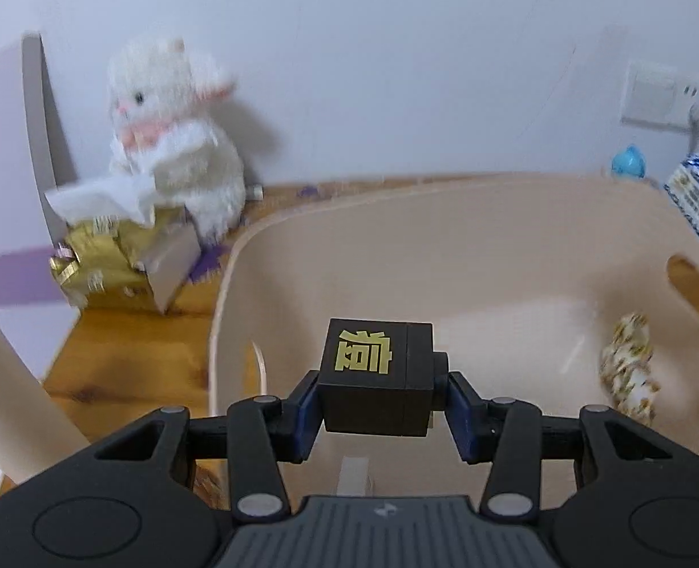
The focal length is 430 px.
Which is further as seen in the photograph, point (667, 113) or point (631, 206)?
point (667, 113)

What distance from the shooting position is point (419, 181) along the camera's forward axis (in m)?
0.533

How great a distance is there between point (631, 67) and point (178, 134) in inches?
22.08

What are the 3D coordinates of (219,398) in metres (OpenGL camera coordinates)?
(-0.050, -0.043, -0.152)

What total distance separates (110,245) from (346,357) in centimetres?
32.6

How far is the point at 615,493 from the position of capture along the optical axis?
0.176 feet

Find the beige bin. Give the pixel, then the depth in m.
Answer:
[443, 249], 0.282 m

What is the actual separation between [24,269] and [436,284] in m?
0.600

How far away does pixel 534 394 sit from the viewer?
26.6cm

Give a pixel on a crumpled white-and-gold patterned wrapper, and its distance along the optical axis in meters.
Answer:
(631, 369), 0.241 meters

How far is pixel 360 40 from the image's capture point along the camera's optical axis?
1.419ft

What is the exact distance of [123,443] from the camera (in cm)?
8.1

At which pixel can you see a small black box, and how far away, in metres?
(377,378), 0.133 metres

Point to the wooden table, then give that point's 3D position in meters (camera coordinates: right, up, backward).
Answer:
(117, 346), at (-0.211, -0.057, -0.343)

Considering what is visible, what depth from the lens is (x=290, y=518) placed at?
0.059m

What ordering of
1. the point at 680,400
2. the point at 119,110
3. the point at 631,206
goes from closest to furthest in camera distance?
the point at 680,400 < the point at 631,206 < the point at 119,110

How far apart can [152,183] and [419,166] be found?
333 millimetres

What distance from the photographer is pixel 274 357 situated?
252 millimetres

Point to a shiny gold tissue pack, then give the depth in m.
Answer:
(117,261), 0.358 m

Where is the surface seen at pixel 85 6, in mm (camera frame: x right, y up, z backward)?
(-351, 350, -380)

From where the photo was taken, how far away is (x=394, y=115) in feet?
1.611

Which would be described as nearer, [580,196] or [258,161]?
[580,196]

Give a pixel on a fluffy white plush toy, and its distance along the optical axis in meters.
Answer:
(174,135), 0.386 meters
